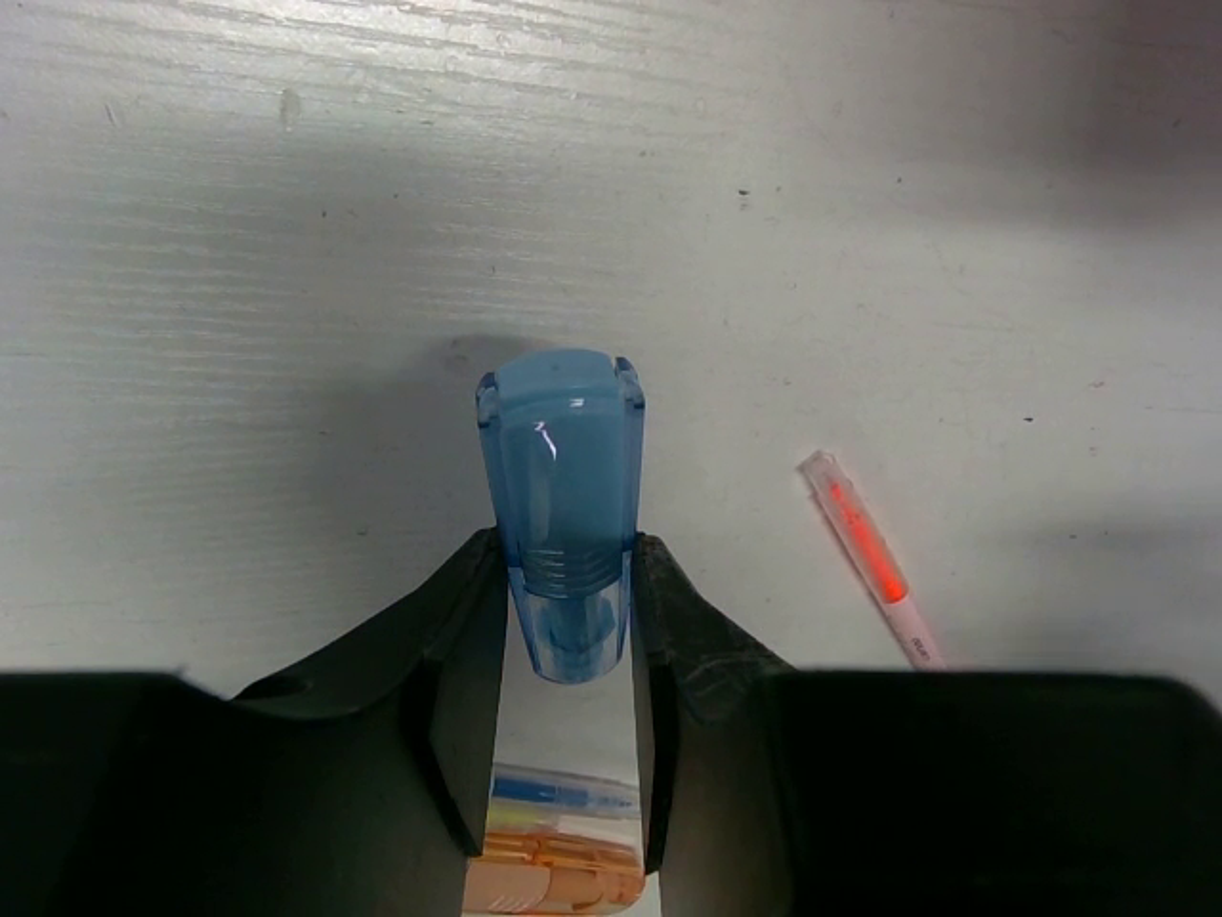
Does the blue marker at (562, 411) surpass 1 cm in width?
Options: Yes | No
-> Yes
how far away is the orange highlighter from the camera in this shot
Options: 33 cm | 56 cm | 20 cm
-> 20 cm
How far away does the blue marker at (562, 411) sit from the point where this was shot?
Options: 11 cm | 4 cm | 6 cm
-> 11 cm
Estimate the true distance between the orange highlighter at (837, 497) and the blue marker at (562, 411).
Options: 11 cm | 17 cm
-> 11 cm
